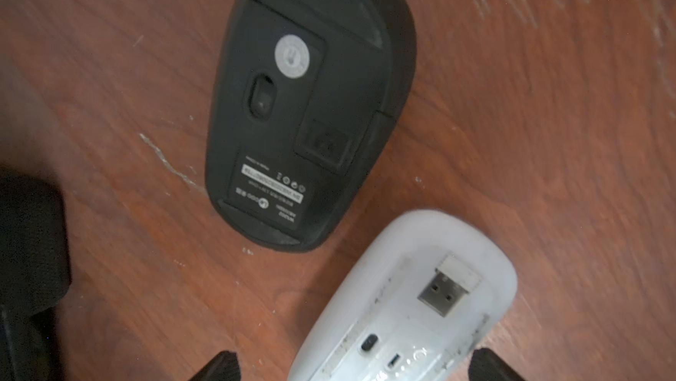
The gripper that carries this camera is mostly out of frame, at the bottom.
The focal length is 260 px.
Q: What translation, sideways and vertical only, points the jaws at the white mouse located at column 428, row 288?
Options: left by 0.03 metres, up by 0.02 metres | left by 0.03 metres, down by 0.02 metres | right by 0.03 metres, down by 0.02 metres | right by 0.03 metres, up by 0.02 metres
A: right by 0.03 metres, up by 0.02 metres
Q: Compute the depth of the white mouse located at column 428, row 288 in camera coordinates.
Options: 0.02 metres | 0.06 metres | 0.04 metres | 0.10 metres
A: 0.10 metres
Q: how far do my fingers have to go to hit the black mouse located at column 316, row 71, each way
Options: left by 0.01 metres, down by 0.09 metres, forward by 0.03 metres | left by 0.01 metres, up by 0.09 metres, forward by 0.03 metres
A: left by 0.01 metres, up by 0.09 metres, forward by 0.03 metres
